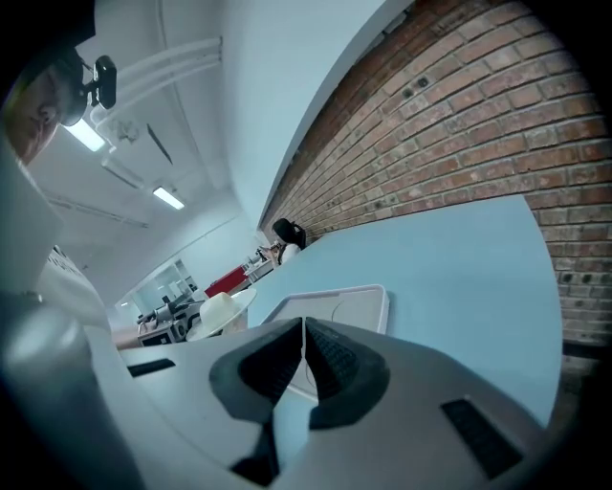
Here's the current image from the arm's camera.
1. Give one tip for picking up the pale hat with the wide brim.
Pinch it gently by the brim so that it doesn't get crushed or bent out of shape.
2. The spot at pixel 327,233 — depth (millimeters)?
1256
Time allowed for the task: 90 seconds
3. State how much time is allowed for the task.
90 seconds
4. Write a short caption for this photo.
A gripper hovers over a shallow tray on a pale blue tabletop in a bright indoor workspace.
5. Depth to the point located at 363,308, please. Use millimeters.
247
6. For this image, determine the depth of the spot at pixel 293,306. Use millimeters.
399
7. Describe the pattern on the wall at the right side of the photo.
It has rows of reddish-brown bricks separated by lighter mortar lines.
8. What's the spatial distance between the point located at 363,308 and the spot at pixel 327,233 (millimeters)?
1039
